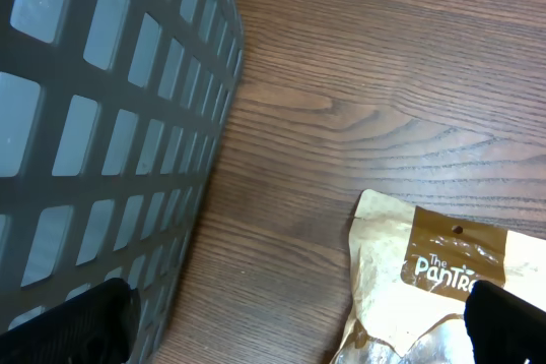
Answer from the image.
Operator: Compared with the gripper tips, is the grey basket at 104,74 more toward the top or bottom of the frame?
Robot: Top
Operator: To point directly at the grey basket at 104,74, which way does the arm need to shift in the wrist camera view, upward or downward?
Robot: Up
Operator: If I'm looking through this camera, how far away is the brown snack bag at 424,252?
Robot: About 0.241m
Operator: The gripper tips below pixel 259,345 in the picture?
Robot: No
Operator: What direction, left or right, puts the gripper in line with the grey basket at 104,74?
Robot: Left
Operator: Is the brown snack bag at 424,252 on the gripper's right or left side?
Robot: Right
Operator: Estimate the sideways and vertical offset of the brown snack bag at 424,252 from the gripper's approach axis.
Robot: Right by 0.098m / down by 0.081m
